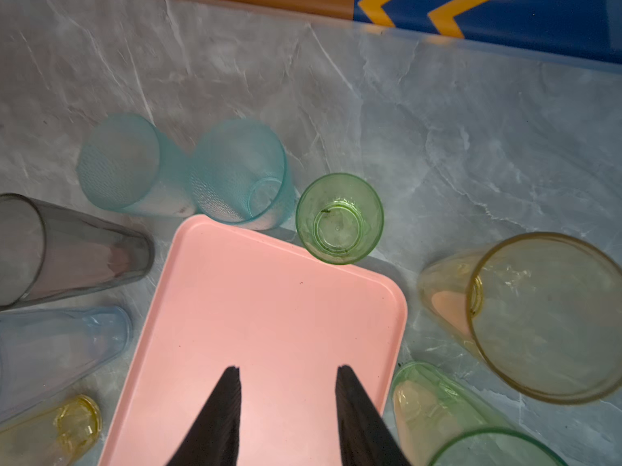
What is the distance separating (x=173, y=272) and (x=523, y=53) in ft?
1.504

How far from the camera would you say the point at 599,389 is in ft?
0.495

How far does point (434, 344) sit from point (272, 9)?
0.428m

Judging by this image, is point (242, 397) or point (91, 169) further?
point (242, 397)

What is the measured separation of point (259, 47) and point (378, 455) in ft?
1.299

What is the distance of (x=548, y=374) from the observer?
0.158 metres

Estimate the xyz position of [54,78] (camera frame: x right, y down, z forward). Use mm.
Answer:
(-372, -209, 365)

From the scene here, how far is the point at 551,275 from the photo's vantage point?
0.160 m

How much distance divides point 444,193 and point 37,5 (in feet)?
2.088

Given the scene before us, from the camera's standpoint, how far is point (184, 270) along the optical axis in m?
0.315

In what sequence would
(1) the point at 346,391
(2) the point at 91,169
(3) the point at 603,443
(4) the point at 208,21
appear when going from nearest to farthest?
(1) the point at 346,391, (2) the point at 91,169, (3) the point at 603,443, (4) the point at 208,21

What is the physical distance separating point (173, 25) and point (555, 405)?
0.597 m

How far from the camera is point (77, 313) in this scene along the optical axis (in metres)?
0.257

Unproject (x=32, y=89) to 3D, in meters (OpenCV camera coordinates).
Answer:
(-0.409, -0.197, 0.367)

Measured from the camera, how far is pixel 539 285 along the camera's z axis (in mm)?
161

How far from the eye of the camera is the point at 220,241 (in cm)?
31.5

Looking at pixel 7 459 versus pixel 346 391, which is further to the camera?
pixel 7 459

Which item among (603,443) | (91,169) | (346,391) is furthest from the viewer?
(603,443)

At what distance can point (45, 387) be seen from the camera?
0.214 meters

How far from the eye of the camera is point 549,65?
0.308m

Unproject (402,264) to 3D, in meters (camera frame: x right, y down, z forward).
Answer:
(0.097, 0.031, 0.299)

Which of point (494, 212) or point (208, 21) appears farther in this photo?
point (208, 21)

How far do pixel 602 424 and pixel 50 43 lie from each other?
78.5 cm
